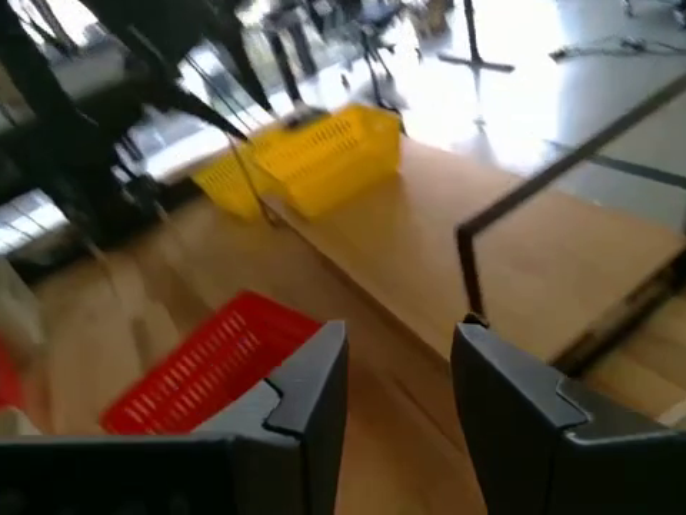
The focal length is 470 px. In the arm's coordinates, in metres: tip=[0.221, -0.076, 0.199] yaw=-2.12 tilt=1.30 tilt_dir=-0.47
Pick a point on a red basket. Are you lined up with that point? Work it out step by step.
Red basket: pixel (256, 331)
Spot straight below the gripper: below the image
Offset right in the image ≈ -0.156 m
Offset up in the image ≈ 0.215 m
Image right, in the arm's axes = (cos(yaw), sin(yaw)) = (cos(-2.12), sin(-2.12)) = (-0.522, -0.853)
Image up, in the arm's axes = (-sin(yaw), cos(yaw)) = (0.853, -0.522)
Move = offset right × image right + offset up × image up = -0.156 × (-0.522, -0.853) + 0.215 × (0.853, -0.522) = (0.265, 0.021) m
Target = tip + move = (0.221, -0.076) + (0.265, 0.021) = (0.486, -0.055) m
Length of the move = √(0.265² + 0.021²) = 0.266 m
Lined up (within 0.02 m)? 0.266 ≥ 0.02, so no
